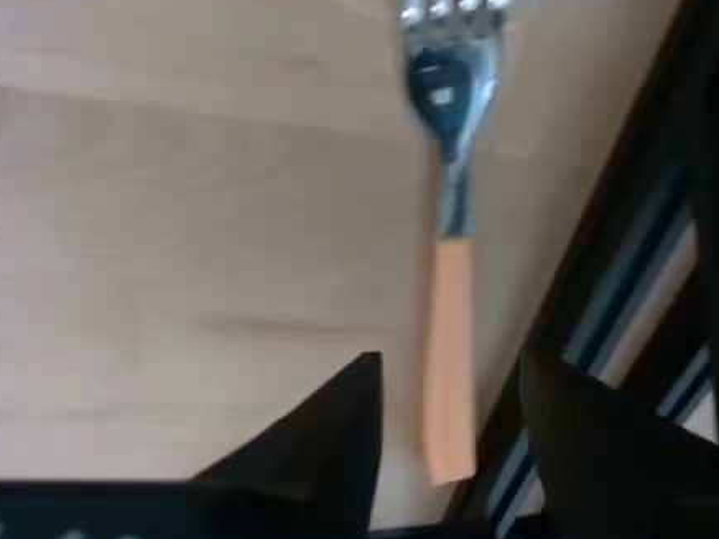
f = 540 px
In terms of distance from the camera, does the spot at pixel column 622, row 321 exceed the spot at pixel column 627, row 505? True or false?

True

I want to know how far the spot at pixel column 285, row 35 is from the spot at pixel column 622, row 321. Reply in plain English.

The real-world distance between the spot at pixel column 285, row 35 and the spot at pixel column 622, row 321 is approximately 13.3cm.

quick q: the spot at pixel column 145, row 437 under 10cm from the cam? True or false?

False

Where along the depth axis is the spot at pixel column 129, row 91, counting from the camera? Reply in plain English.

The distance between the lens and the spot at pixel column 129, row 91 is 12.1cm.

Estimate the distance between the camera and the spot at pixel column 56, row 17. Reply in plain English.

Along the camera's viewing axis, the spot at pixel column 56, row 17 is 11.1cm out.

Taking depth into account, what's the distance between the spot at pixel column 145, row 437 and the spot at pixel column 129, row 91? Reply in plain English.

The direct distance between the spot at pixel column 145, row 437 and the spot at pixel column 129, row 91 works out to 11.7cm.

